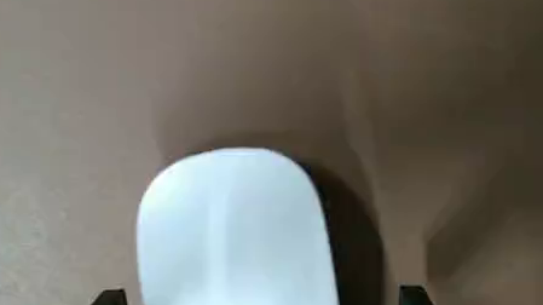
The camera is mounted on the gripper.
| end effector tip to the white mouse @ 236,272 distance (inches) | 1 |
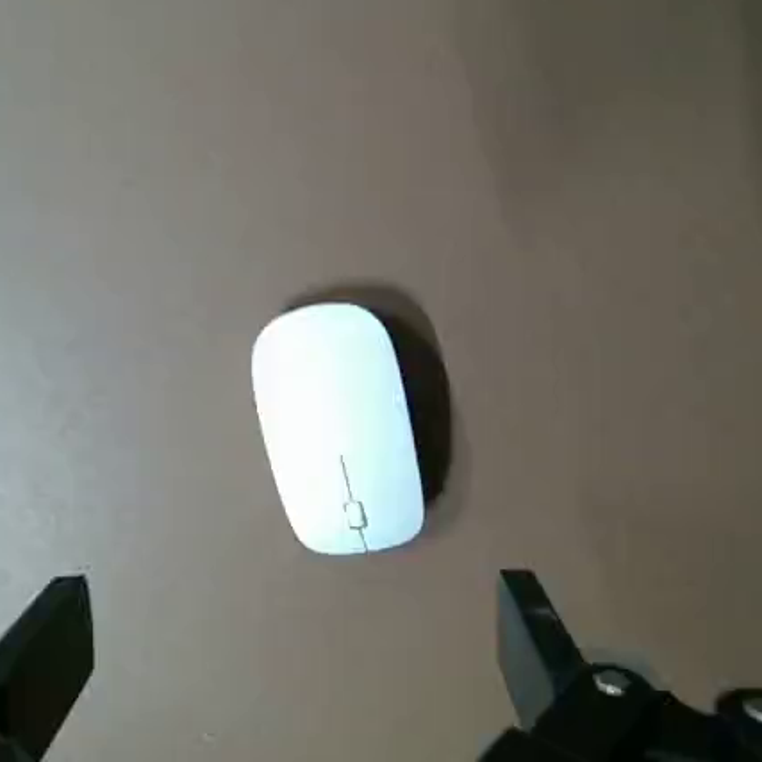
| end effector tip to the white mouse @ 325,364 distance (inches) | 5 |
